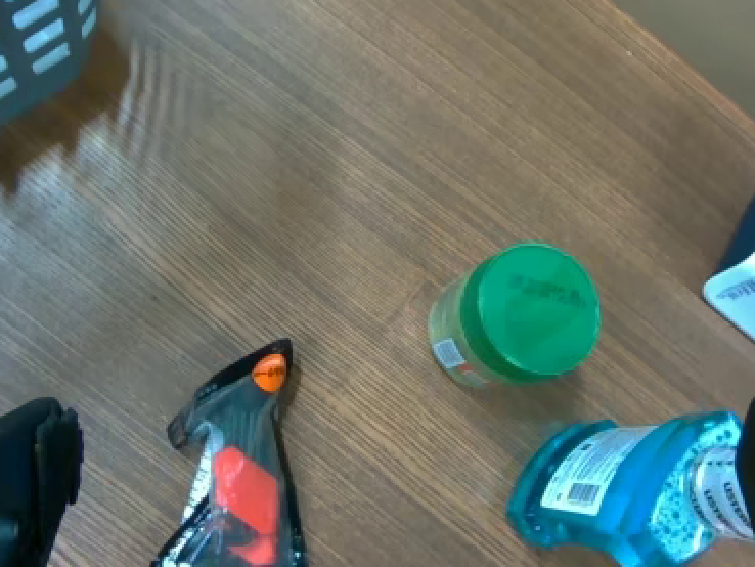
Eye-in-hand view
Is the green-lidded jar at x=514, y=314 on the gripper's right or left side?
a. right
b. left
a.
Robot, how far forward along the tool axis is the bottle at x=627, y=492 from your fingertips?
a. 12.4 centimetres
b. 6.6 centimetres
a.
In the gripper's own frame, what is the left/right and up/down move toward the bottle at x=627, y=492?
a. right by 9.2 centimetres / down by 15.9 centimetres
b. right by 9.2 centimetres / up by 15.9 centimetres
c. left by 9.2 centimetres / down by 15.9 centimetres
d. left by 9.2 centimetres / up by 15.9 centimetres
a.
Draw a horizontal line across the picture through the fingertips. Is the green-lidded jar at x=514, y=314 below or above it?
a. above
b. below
a.
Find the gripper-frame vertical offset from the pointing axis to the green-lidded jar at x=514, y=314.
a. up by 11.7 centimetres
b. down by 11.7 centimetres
b.
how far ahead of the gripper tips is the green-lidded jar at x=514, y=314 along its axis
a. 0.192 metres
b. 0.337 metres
a.
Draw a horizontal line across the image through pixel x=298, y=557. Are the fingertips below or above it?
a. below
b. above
b.
